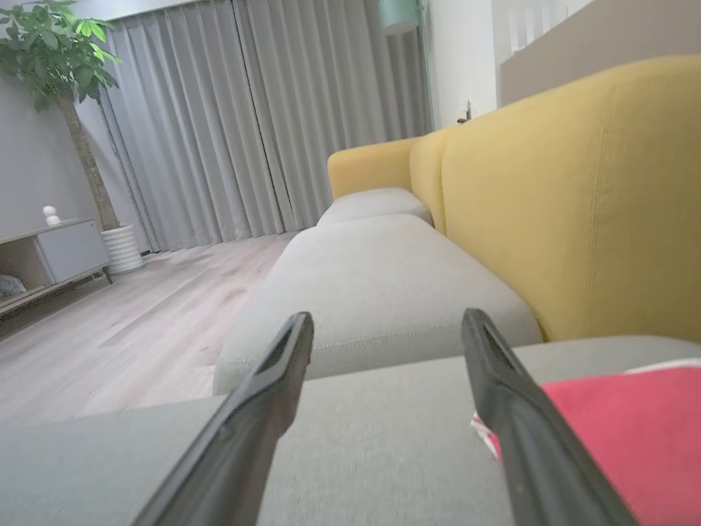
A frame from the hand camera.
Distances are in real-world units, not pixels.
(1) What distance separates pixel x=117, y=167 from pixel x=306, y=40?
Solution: 2.10 m
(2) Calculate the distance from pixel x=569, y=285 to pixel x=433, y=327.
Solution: 0.21 m
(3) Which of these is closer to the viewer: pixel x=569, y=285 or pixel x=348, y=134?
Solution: pixel x=569, y=285
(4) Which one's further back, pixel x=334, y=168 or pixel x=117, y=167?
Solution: pixel x=117, y=167
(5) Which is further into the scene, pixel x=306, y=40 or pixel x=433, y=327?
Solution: pixel x=306, y=40
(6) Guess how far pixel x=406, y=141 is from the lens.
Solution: 2.74 m
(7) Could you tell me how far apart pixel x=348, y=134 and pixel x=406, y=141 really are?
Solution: 0.94 m
